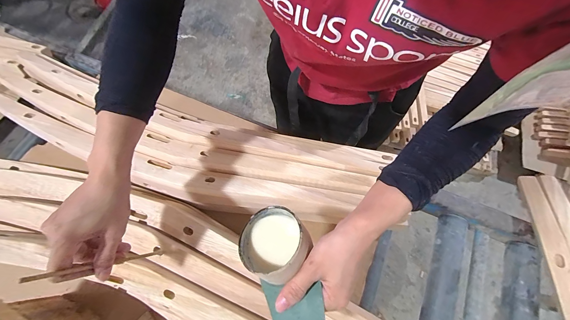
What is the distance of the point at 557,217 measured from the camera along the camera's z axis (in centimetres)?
49.9

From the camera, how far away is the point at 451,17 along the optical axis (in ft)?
0.553

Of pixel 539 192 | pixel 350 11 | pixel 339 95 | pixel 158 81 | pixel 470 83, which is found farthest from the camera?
pixel 539 192

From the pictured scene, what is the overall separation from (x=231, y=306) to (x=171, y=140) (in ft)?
1.060

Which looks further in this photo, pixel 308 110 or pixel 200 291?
pixel 308 110

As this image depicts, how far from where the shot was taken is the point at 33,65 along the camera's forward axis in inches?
23.49

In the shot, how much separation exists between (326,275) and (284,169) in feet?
0.739

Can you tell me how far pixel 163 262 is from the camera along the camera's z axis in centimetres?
39.6

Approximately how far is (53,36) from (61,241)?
7.375ft

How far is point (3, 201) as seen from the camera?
0.447 m

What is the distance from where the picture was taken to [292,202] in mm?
436

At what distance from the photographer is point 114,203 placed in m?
0.292

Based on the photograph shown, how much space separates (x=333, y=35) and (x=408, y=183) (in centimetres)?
18.4

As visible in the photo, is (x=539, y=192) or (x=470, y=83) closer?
(x=470, y=83)

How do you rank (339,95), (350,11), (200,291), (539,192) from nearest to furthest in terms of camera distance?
(350,11), (200,291), (339,95), (539,192)

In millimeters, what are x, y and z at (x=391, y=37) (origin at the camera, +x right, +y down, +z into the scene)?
(91, -105, 206)

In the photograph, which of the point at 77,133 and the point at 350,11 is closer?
the point at 350,11

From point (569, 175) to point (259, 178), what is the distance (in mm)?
1497

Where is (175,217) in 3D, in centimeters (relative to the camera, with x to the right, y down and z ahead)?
(-19.2, 10.0, 42.2)

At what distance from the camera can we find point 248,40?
1.676m

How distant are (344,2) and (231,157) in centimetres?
32.2

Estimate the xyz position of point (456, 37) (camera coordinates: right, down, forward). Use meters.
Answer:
(0.127, -0.091, 0.179)

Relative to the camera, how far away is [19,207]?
439mm
